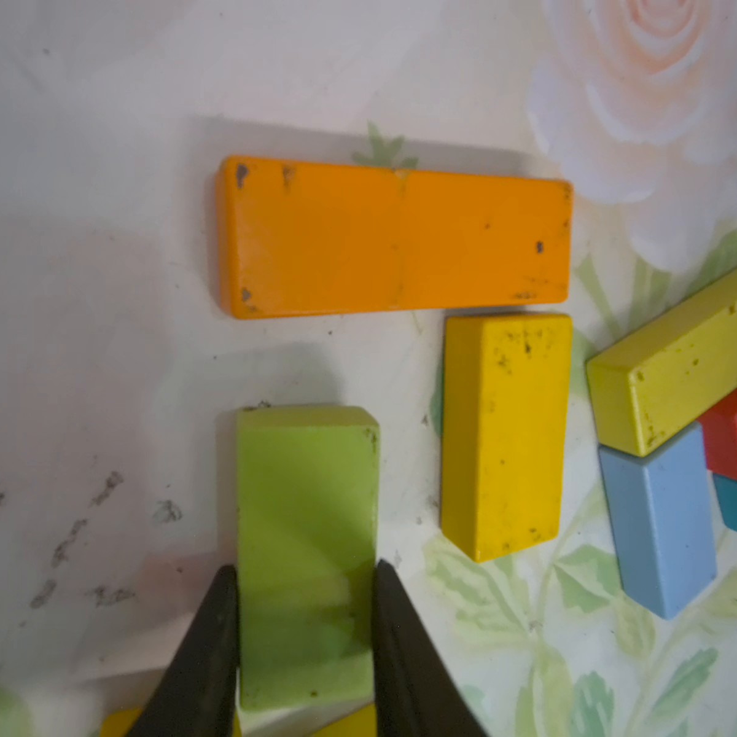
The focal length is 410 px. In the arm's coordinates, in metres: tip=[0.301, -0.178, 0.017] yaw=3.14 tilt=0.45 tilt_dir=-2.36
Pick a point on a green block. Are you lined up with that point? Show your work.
Green block: pixel (308, 510)
Spot straight below the gripper: (309, 590)
Error right in the picture ≈ -0.002 m
Error up in the picture ≈ 0.022 m
Picture right, in the arm's axes = (cos(yaw), sin(yaw)) = (cos(3.14), sin(3.14)) = (-1.000, 0.002)
Picture up, in the arm's axes = (-sin(yaw), cos(yaw)) = (-0.002, -1.000)
Move = error right × picture right + error up × picture up = -0.002 × (-1.000, 0.002) + 0.022 × (-0.002, -1.000) = (0.002, -0.022) m
Target = tip + move = (0.301, -0.178) + (0.002, -0.022) = (0.303, -0.200) m
Distance to move = √(0.002² + (-0.022)²) = 0.022 m
Lined up (within 0.02 m)? 0.022 ≥ 0.02, so no
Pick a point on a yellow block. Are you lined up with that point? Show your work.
Yellow block: pixel (504, 435)
Spot straight below the gripper: (309, 590)
Error right in the picture ≈ 0.052 m
Error up in the picture ≈ 0.029 m
Picture right, in the arm's axes = (cos(yaw), sin(yaw)) = (cos(3.14), sin(3.14)) = (-1.000, 0.002)
Picture up, in the arm's axes = (-sin(yaw), cos(yaw)) = (-0.002, -1.000)
Move = error right × picture right + error up × picture up = 0.052 × (-1.000, 0.002) + 0.029 × (-0.002, -1.000) = (-0.052, -0.029) m
Target = tip + move = (0.301, -0.178) + (-0.052, -0.029) = (0.249, -0.207) m
Distance to move = √((-0.052)² + (-0.029)²) = 0.060 m
Lined up (within 0.02 m)? 0.060 ≥ 0.02, so no
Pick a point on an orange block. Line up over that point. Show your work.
Orange block: pixel (392, 238)
Spot straight below the gripper: (309, 590)
Error right in the picture ≈ 0.019 m
Error up in the picture ≈ 0.074 m
Picture right, in the arm's axes = (cos(yaw), sin(yaw)) = (cos(3.14), sin(3.14)) = (-1.000, 0.002)
Picture up, in the arm's axes = (-sin(yaw), cos(yaw)) = (-0.002, -1.000)
Move = error right × picture right + error up × picture up = 0.019 × (-1.000, 0.002) + 0.074 × (-0.002, -1.000) = (-0.019, -0.074) m
Target = tip + move = (0.301, -0.178) + (-0.019, -0.074) = (0.282, -0.252) m
Distance to move = √((-0.019)² + (-0.074)²) = 0.076 m
Lined up already (within 0.02 m)? 0.076 ≥ 0.02, so no
